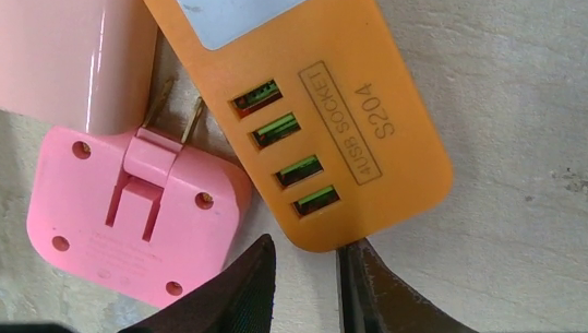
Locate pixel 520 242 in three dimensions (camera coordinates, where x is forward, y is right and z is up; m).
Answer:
(0.154, 0.078, -0.026)

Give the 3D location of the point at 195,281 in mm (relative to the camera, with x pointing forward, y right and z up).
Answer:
(159, -32, -38)

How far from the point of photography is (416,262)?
0.16 meters

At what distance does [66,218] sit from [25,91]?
0.148ft

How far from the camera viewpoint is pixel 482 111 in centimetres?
14.0

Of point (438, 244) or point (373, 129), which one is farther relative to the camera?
point (438, 244)

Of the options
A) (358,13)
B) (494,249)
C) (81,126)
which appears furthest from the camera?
(494,249)

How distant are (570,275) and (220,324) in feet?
0.43

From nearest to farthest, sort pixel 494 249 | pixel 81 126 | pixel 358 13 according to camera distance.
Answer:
pixel 358 13 < pixel 81 126 < pixel 494 249

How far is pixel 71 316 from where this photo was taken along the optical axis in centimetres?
19.4

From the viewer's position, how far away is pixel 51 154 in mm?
149

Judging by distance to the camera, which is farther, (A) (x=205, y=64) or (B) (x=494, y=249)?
(B) (x=494, y=249)

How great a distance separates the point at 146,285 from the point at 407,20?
0.393 ft

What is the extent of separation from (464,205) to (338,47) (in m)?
0.07

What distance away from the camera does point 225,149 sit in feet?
0.51

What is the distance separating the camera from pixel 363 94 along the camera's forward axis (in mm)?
113

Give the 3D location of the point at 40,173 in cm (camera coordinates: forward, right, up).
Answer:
(15.2, -7.8, -0.2)

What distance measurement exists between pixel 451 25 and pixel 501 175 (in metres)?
0.05

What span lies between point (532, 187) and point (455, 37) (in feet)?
0.18

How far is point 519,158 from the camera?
14.3 centimetres

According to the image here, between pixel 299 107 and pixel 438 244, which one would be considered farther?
pixel 438 244

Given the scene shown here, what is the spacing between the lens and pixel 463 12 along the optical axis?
131 millimetres

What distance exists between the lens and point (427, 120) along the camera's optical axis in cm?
11.3
